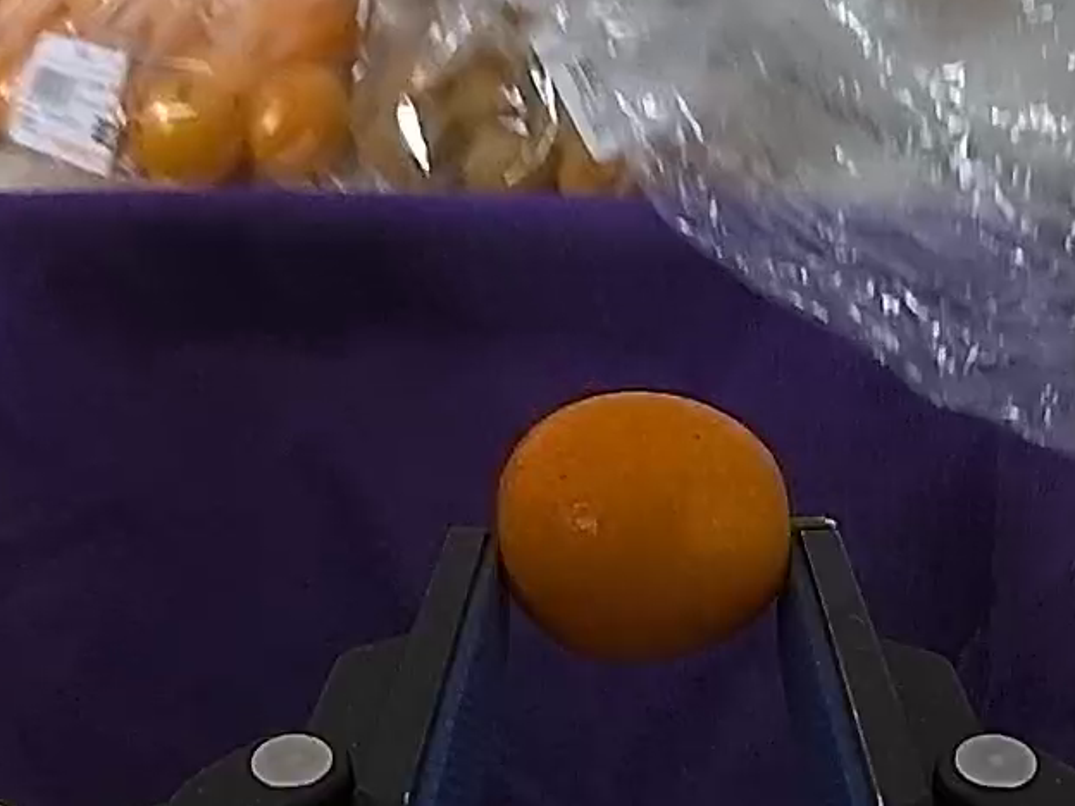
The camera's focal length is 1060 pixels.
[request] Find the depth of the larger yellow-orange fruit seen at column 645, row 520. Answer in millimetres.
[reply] The depth is 109 millimetres.
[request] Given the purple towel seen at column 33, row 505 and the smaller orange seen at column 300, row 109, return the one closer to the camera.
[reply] The closer one is the purple towel.
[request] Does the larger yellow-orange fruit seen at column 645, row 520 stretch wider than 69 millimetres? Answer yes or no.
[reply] no
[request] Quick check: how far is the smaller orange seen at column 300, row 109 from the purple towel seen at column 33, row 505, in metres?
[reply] Just about 0.133 metres.
